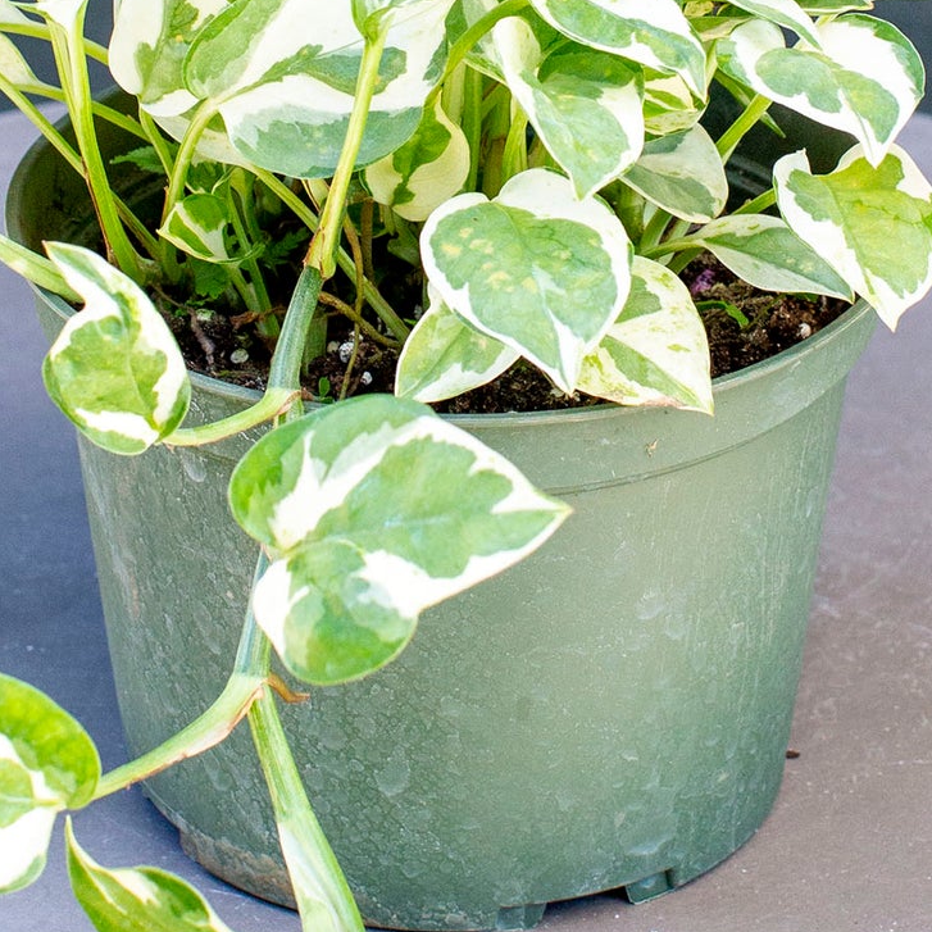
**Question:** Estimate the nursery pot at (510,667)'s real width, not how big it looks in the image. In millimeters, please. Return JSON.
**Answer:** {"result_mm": 123}

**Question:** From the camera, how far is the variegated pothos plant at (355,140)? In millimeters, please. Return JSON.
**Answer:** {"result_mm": 644}

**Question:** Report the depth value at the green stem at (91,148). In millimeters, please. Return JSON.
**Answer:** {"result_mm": 684}

